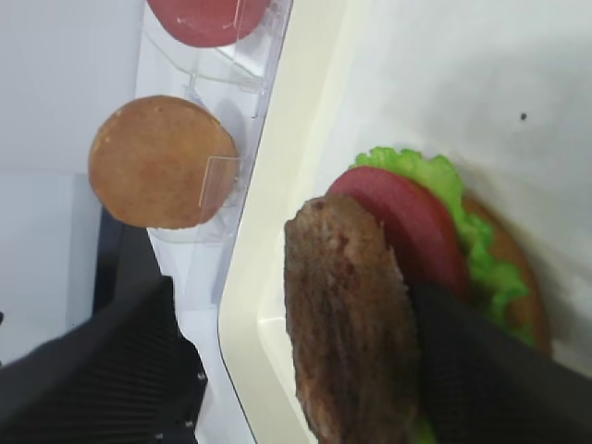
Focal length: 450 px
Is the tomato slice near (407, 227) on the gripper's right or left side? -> right
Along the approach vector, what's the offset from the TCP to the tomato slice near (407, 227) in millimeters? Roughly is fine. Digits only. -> 19
